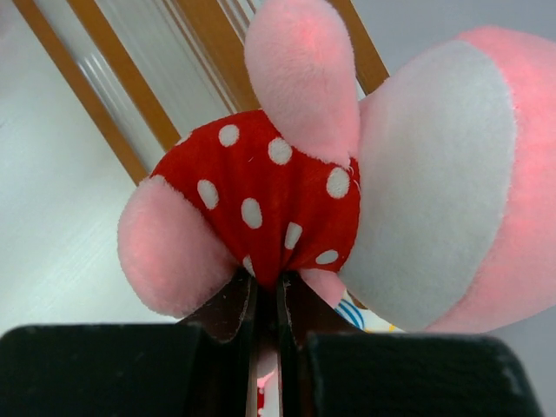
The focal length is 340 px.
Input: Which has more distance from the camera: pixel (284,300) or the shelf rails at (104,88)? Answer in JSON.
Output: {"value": "shelf rails at (104,88)"}
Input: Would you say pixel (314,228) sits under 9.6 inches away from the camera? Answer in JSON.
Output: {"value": true}
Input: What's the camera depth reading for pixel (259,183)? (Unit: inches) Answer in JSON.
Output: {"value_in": 3.9}
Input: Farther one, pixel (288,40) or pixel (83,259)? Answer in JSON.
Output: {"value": "pixel (83,259)"}
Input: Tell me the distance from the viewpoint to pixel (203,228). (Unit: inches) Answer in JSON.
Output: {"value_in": 4.3}
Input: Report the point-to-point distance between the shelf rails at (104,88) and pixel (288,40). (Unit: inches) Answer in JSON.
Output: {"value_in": 17.1}
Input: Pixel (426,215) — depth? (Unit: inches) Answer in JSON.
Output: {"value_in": 3.7}
